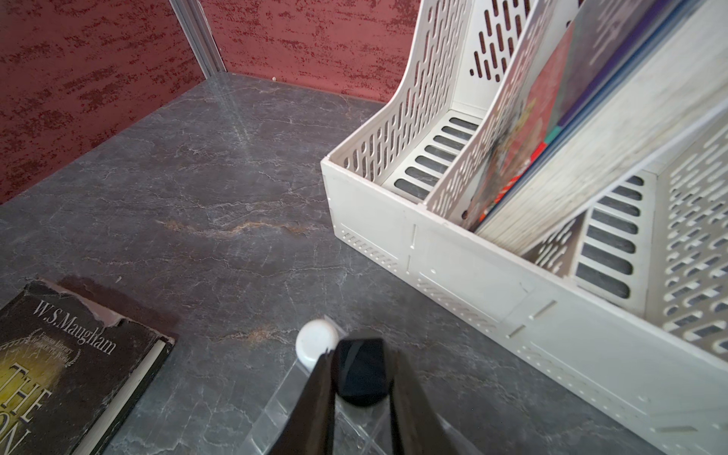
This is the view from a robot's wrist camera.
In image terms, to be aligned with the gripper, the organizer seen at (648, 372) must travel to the left.
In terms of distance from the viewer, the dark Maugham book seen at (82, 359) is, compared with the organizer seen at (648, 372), farther.
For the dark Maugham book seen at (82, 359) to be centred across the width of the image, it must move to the right.
